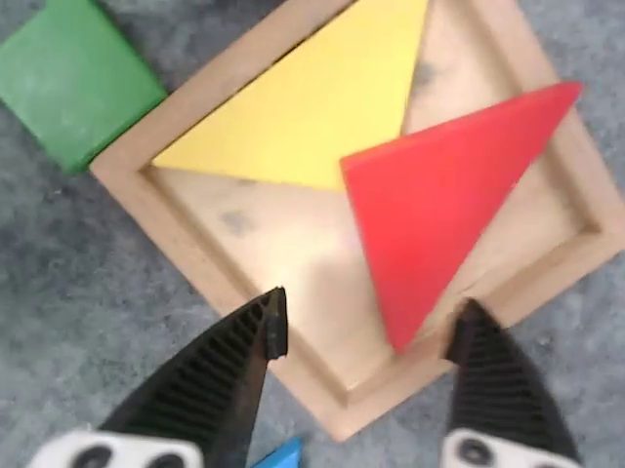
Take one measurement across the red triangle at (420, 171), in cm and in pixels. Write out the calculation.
Physical size ≈ 4.2 cm
Opposite edges: (381, 144), (491, 220)
Size in pixels = √((491 - 381)² + (220 - 144)²) = 134 px
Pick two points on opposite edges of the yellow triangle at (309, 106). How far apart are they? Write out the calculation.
Physical size ≈ 3.2 cm
Opposite edges: (275, 62), (346, 154)
Size in pixels = √((346 - 275)² + (154 - 62)²) = 116 px
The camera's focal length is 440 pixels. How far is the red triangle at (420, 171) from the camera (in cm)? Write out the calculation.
Distance = focal length × physical size / size in pixels = 440 × 4.2 / 134 = 13.8 cm
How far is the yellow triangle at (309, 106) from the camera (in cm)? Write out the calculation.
Distance = focal length × physical size / size in pixels = 440 × 3.2 / 116 = 12.1 cm
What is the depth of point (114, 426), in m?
0.077
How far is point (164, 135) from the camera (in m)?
0.124
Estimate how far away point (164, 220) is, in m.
0.130
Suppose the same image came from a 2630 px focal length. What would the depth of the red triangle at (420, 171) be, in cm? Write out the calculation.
Distance = focal length × physical size / size in pixels = 2630 × 4.2 / 134 = 82.4 cm
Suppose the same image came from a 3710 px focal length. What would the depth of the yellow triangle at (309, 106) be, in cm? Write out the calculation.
Distance = focal length × physical size / size in pixels = 3710 × 3.2 / 116 = 102.3 cm
